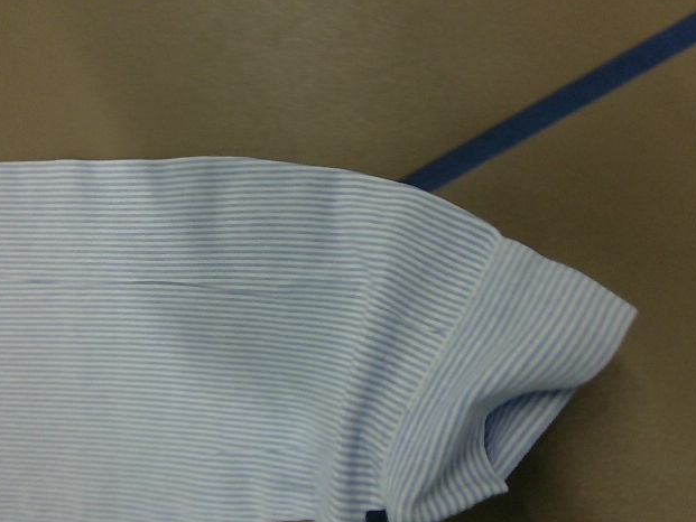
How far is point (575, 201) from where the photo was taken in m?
0.187

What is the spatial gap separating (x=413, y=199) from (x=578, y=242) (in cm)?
6.2

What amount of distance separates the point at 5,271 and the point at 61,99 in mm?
79

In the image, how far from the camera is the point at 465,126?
0.635 ft

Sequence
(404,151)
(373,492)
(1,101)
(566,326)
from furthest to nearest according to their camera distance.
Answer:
(1,101)
(404,151)
(373,492)
(566,326)

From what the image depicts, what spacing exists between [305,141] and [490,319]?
0.330 feet

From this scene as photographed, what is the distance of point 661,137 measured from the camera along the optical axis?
18.2cm

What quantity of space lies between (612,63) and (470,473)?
0.150 metres

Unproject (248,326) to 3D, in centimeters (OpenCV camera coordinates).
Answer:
(-4.0, 2.6, 20.6)

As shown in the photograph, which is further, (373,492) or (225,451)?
(225,451)

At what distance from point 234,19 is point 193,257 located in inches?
3.82

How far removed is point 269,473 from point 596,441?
123 mm

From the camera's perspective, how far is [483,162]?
193mm

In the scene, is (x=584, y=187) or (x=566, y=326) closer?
(x=566, y=326)

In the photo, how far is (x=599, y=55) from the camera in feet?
0.609

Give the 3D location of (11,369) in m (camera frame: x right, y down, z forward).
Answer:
(-0.146, 0.047, 0.226)

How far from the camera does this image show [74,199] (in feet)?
0.721

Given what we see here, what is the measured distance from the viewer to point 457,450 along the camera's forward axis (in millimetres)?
147

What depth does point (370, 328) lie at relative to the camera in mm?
183

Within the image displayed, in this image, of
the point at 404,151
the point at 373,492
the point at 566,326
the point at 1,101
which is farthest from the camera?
the point at 1,101

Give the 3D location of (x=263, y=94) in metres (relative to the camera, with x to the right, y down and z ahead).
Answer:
(-0.033, -0.066, 0.207)

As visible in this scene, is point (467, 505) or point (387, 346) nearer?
point (467, 505)

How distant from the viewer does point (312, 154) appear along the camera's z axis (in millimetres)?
203
